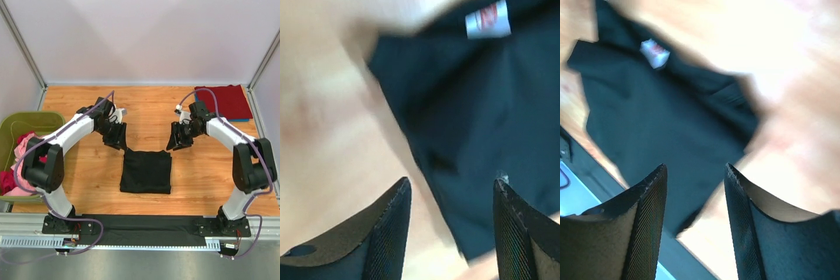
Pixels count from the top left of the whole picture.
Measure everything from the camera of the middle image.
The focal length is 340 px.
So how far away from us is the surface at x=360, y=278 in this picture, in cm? About 7.2 cm
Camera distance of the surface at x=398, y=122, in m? About 0.208 m
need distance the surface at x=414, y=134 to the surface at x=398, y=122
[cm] About 1.8 cm
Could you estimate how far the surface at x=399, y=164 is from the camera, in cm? About 23.9 cm
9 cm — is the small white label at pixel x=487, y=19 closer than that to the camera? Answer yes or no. No
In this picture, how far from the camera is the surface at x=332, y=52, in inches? About 7.4 in
